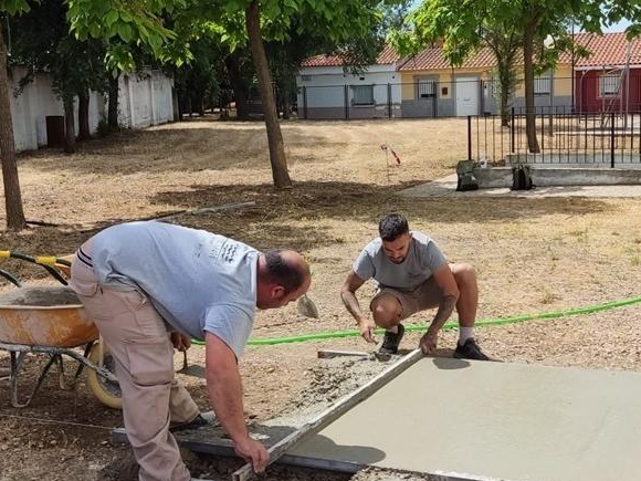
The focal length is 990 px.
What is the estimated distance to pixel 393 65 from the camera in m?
48.7

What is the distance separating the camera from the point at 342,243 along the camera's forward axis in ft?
34.6

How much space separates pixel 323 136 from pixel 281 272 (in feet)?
88.2

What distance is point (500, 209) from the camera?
43.1 feet

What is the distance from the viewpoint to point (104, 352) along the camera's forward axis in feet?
16.3

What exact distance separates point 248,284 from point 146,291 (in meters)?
0.43

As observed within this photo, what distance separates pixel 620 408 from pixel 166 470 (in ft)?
6.89

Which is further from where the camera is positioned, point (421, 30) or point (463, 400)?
point (421, 30)

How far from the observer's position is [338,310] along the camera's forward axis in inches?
290

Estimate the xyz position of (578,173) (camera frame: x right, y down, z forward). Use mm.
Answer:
(4214, -1102, 15940)

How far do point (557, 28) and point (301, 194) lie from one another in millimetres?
7723

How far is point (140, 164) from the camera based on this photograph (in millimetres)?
21923

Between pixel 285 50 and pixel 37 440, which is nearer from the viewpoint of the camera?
pixel 37 440

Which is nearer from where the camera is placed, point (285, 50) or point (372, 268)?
point (372, 268)

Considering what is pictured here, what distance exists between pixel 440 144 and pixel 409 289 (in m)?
21.6

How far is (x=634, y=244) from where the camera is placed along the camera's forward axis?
981 centimetres

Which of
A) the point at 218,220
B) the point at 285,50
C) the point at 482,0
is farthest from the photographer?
the point at 285,50

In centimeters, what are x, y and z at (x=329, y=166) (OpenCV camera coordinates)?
(21, -159, 2113)

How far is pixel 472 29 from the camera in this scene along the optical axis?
58.8ft

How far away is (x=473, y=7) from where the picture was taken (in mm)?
17530

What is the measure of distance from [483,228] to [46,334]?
7533mm

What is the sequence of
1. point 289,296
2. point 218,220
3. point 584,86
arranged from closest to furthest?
point 289,296 < point 218,220 < point 584,86

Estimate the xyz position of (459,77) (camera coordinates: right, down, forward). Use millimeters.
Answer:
(6643, -7774, 46930)
